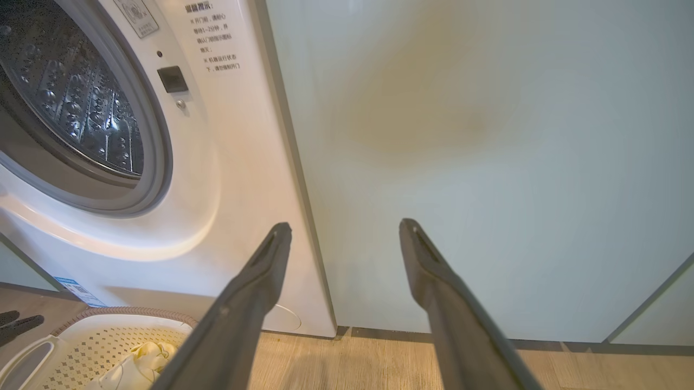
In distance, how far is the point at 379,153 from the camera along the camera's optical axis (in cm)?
23.7

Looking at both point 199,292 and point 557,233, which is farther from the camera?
point 199,292

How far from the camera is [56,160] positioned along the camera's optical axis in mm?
379

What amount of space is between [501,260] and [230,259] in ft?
1.132

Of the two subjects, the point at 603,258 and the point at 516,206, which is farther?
the point at 603,258

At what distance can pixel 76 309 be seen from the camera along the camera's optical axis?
2.095 feet

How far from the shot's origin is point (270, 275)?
3.21 inches

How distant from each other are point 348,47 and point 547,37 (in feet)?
0.437

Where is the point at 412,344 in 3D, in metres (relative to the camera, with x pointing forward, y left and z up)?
(0.490, -0.126, -0.281)

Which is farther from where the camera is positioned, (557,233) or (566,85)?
(557,233)

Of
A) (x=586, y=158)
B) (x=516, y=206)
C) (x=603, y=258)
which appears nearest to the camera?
(x=586, y=158)

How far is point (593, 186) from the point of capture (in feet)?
0.755

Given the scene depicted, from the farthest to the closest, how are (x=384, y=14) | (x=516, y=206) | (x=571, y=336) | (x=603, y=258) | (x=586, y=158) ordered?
1. (x=571, y=336)
2. (x=603, y=258)
3. (x=516, y=206)
4. (x=586, y=158)
5. (x=384, y=14)

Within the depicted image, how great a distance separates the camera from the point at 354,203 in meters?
0.276

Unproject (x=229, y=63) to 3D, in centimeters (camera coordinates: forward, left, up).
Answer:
(20.4, 9.0, 10.1)

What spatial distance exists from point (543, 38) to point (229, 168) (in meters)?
0.280

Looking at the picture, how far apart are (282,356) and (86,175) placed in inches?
17.52

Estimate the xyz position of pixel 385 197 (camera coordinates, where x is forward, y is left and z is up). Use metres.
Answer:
(0.267, -0.041, -0.005)

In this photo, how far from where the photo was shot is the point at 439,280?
75 millimetres

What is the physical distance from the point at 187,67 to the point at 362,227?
0.744ft

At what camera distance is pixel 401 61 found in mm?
190

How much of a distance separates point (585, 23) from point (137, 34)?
337mm

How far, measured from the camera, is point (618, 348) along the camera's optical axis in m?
0.432
